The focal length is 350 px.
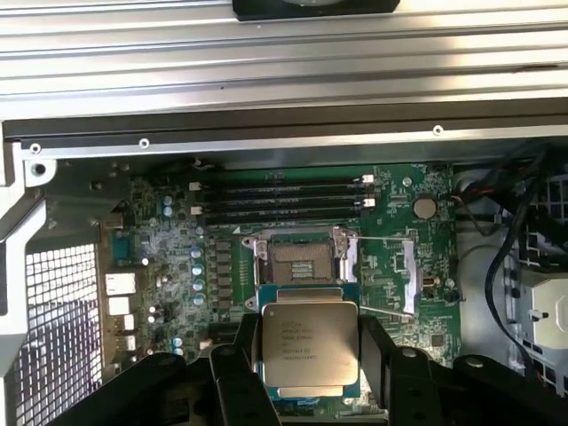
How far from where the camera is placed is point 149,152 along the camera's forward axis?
0.163 meters

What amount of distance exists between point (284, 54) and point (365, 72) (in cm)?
8.1

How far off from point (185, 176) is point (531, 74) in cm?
35.0

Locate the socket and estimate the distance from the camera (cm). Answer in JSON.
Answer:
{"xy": [302, 263], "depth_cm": 31.0}

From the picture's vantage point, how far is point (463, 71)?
0.342 m

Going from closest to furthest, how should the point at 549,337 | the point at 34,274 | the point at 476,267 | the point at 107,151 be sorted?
the point at 107,151, the point at 34,274, the point at 549,337, the point at 476,267

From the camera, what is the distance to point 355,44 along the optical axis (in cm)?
34.2

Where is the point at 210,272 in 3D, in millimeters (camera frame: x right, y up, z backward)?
(-66, -50, -315)

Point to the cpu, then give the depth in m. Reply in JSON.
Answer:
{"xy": [310, 349], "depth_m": 0.139}

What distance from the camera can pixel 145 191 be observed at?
1.032 feet

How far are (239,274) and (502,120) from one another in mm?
231

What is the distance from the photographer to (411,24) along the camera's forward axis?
342 millimetres

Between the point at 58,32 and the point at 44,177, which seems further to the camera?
the point at 58,32

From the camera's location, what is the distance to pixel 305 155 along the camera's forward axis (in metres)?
0.267

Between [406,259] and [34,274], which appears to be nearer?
[34,274]

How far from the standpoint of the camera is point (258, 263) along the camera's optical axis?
31.3 centimetres

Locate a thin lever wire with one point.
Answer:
(395, 312)

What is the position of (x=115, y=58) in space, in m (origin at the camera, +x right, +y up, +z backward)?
(-0.164, 0.155, -0.338)

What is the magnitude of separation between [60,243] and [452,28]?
1.287 feet

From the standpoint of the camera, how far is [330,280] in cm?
31.2
